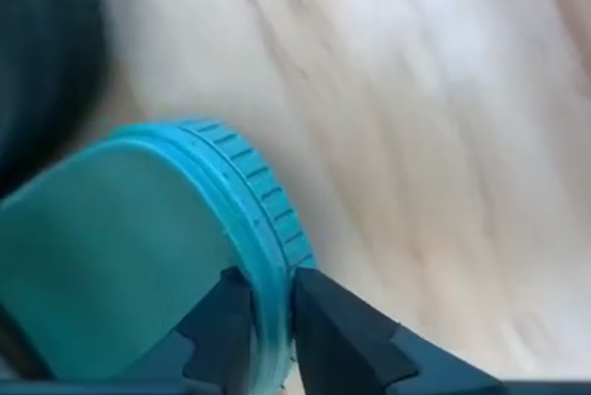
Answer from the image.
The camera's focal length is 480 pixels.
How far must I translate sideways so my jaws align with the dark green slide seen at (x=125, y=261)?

3.8 cm left

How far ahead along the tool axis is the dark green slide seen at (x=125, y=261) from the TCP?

about 1.8 cm

